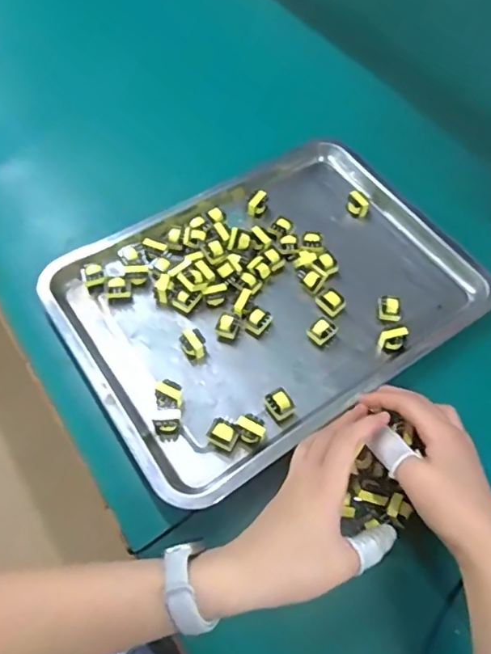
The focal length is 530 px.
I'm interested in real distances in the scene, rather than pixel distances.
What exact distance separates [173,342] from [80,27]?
627 mm

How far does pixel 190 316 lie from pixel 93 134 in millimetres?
430

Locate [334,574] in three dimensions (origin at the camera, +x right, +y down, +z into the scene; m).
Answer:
(0.060, 0.165, 0.357)

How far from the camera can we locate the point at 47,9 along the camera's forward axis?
0.852m

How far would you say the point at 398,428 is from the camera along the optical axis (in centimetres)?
44.5

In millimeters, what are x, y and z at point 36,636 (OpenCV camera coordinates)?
(-135, 200, 351)

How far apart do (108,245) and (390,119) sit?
80.6 centimetres

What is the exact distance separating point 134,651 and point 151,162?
0.695 metres

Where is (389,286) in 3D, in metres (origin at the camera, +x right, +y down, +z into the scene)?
(0.153, -0.044, 0.559)

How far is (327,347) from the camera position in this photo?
518 mm

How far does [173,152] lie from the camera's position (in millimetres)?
910

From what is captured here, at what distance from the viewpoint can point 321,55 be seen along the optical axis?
965mm

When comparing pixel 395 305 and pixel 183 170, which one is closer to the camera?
pixel 395 305

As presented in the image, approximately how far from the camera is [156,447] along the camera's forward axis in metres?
0.469

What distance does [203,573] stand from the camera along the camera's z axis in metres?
0.351

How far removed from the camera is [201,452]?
1.517 ft

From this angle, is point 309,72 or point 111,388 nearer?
point 111,388

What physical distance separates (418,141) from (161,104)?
61.5 cm

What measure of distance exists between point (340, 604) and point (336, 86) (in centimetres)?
91.5

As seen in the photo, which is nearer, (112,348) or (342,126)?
(112,348)

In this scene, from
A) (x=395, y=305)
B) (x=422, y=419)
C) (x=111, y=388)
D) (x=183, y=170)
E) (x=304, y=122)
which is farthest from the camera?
(x=304, y=122)

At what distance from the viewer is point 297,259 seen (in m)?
0.553

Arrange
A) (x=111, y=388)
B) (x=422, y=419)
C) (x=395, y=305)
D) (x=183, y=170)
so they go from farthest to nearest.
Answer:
(x=183, y=170) > (x=395, y=305) > (x=111, y=388) > (x=422, y=419)
